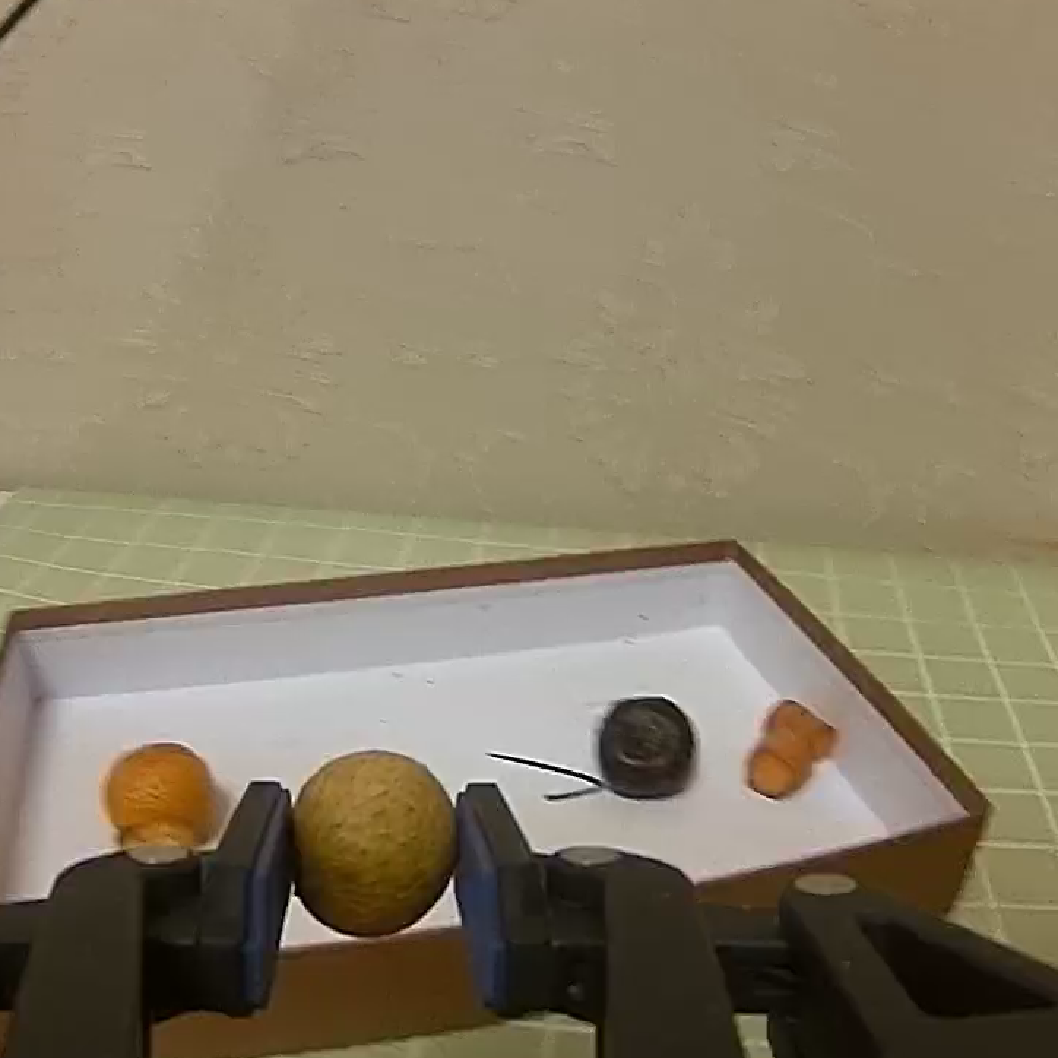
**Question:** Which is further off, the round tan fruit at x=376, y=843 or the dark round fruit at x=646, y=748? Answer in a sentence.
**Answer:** Given the round tan fruit at x=376, y=843 and the dark round fruit at x=646, y=748, the farther one from the lens is the dark round fruit.

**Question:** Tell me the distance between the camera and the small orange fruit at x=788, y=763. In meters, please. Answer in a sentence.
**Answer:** From the look of it, the small orange fruit at x=788, y=763 is 0.385 metres from the camera.

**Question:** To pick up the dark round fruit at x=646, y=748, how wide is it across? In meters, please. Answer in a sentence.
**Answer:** To fit around the dark round fruit at x=646, y=748, the fingers should spread 0.038 metres.

